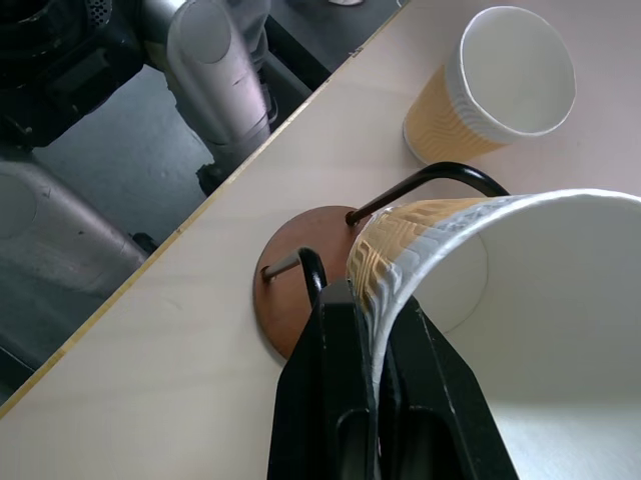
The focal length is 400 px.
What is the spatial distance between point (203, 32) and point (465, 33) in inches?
9.45

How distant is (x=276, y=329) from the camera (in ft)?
0.790

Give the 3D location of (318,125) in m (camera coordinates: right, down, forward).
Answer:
(0.002, -0.081, 0.276)

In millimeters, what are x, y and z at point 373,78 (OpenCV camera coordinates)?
(43, -122, 294)

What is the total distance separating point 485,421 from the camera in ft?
0.193

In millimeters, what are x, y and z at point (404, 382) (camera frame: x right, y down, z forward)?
(14, 22, 61)

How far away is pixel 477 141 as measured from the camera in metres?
0.233

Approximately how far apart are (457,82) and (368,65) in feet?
0.344

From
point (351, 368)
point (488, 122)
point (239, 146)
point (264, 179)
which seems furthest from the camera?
point (239, 146)

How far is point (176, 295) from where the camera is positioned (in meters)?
0.236

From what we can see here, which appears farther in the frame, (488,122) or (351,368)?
(488,122)

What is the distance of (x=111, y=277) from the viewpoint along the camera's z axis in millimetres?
435

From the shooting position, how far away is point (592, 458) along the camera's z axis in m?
0.102

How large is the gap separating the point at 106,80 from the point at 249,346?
239mm

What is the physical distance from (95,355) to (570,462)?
225mm

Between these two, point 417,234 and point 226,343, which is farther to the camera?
point 226,343

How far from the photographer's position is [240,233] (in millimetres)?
251

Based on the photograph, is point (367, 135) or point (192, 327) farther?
point (367, 135)

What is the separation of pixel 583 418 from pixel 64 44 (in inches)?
13.54

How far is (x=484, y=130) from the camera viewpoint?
0.217 metres

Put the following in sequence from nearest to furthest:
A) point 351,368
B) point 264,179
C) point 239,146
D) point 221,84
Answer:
point 351,368, point 264,179, point 221,84, point 239,146

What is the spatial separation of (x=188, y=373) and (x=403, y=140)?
0.712 feet

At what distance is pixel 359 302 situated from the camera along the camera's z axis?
0.257 ft
